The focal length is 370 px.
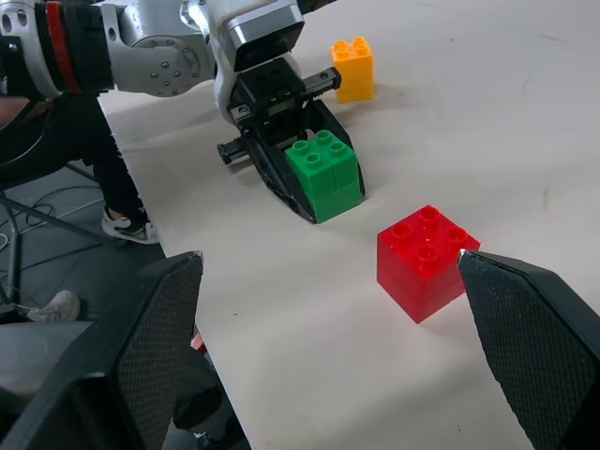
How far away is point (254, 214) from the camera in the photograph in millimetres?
237

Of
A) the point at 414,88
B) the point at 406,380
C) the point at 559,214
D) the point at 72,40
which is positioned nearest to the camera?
the point at 406,380

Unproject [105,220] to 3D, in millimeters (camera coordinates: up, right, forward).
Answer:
(11, -687, 1352)

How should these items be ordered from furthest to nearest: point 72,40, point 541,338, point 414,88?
1. point 414,88
2. point 72,40
3. point 541,338

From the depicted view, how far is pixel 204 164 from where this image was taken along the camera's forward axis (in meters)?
0.283

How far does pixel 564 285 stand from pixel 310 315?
12.1 cm

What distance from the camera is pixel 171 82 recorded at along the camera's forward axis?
0.902 feet

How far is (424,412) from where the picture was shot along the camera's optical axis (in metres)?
0.142

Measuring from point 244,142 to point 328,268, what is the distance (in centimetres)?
10.4

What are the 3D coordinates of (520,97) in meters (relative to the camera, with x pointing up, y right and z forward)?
(0.095, 0.169, 0.275)

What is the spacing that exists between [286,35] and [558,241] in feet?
0.570

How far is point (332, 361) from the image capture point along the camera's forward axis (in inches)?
6.41

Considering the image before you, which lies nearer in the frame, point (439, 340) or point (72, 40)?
point (439, 340)

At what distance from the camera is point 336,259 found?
0.661 feet

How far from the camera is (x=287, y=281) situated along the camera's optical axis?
196 mm

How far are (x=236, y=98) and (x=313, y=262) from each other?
117mm

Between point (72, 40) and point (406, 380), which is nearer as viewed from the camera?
point (406, 380)

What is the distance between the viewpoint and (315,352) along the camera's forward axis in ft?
0.548

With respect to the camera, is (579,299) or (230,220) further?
(230,220)

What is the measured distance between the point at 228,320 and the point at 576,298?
0.149 metres

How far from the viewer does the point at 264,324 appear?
180 millimetres

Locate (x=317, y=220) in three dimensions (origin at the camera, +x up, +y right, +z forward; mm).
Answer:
(2, 14, 219)

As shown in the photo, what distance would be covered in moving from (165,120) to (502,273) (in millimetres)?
322
